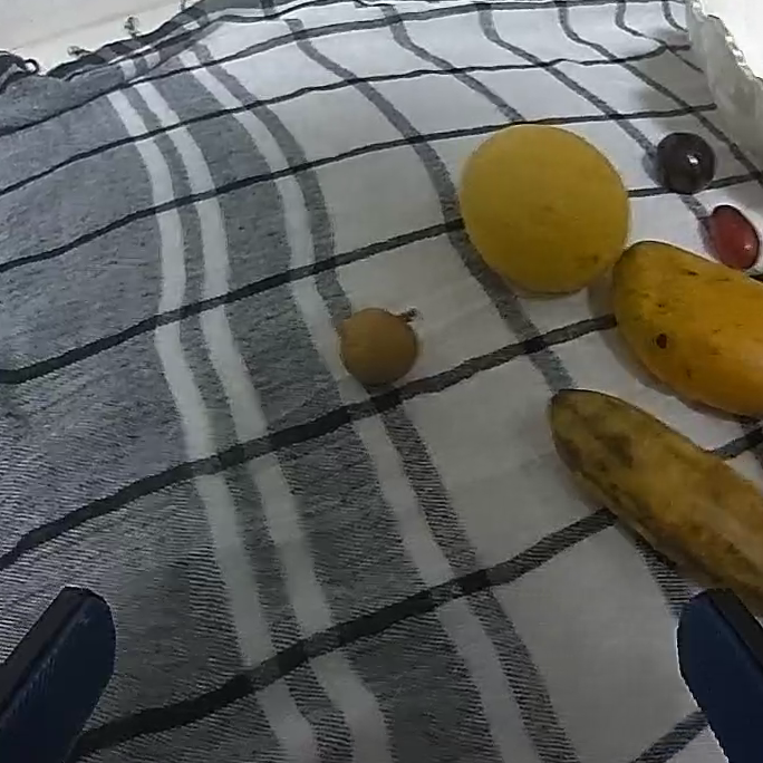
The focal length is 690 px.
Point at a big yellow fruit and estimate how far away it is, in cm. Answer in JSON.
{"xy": [543, 205], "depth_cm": 19.8}
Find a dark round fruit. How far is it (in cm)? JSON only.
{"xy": [685, 161], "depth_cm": 26.5}
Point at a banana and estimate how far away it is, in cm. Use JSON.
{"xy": [697, 513], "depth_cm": 15.7}
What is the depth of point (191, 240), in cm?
24.5
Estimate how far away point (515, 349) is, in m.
0.217
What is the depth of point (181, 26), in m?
0.340
